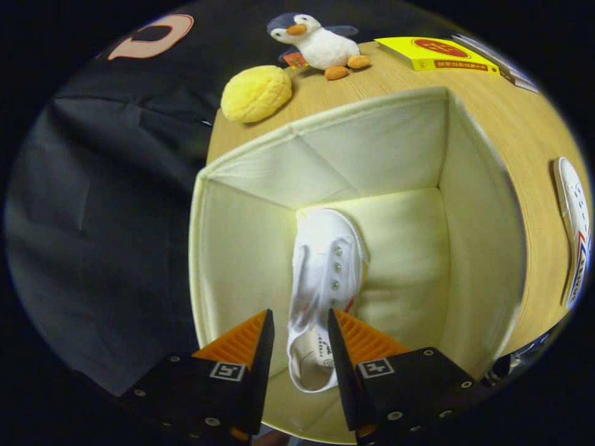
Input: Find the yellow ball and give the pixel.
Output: (256, 93)
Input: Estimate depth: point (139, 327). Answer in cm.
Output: about 48 centimetres
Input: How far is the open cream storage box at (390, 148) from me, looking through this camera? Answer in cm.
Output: about 12 centimetres
